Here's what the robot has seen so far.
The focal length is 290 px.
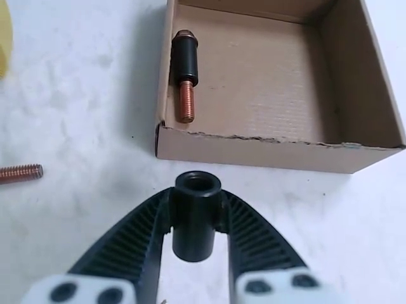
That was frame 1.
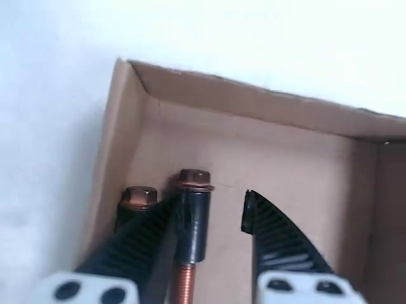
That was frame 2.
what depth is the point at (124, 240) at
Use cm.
About 10.0 cm

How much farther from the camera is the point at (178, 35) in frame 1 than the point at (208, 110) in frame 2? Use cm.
6.1 cm

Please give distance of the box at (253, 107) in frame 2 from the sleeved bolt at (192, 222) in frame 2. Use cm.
About 6.1 cm

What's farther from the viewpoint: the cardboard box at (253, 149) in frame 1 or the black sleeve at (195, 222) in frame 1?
The cardboard box

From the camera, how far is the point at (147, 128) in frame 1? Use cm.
About 20.4 cm

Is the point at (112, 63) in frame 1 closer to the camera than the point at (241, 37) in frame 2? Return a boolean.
False

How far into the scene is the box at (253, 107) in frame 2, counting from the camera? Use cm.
About 13.7 cm

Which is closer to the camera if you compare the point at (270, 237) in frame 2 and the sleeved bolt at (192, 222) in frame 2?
The point at (270, 237) in frame 2

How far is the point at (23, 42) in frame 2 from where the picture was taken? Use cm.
About 14.3 cm

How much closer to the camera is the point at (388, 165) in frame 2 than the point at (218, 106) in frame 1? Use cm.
6.0 cm

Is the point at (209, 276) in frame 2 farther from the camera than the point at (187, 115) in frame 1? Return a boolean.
False

